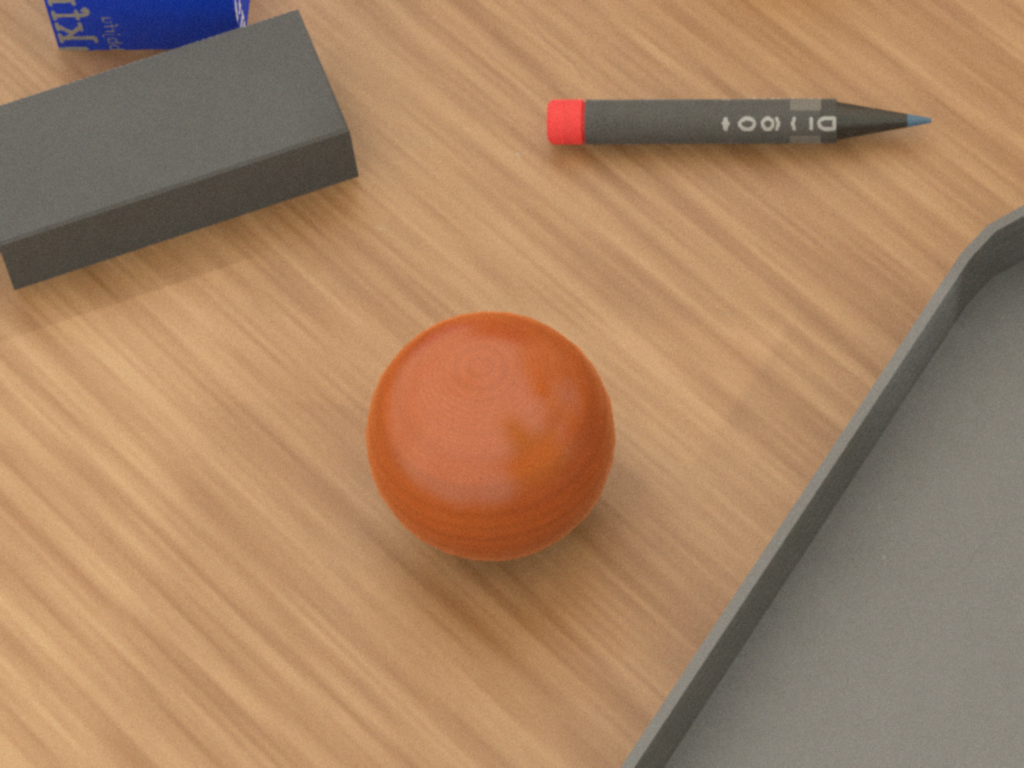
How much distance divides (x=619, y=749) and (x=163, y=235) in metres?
0.184

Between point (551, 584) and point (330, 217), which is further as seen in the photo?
point (330, 217)

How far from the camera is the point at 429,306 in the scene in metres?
0.789

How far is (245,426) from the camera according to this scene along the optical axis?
77.4 cm

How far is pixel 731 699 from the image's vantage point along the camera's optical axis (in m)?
0.719

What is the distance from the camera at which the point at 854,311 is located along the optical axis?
77.8 centimetres

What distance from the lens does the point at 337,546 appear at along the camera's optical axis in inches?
29.65

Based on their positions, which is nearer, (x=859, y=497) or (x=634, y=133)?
(x=859, y=497)

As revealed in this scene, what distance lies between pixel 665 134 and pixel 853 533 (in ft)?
0.401

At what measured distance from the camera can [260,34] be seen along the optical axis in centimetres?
81.5

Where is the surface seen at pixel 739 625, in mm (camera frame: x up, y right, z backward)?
(-54, 51, -716)

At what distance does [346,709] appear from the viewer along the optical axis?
729 mm

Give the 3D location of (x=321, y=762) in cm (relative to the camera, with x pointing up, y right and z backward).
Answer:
(-8.5, -4.3, -72.2)

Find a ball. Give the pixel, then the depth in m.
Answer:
[490,436], 0.704 m

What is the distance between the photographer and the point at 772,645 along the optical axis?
0.726 metres

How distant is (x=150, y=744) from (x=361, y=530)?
0.234 ft

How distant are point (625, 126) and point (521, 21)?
0.170 feet

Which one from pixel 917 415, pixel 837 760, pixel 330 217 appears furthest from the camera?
pixel 330 217
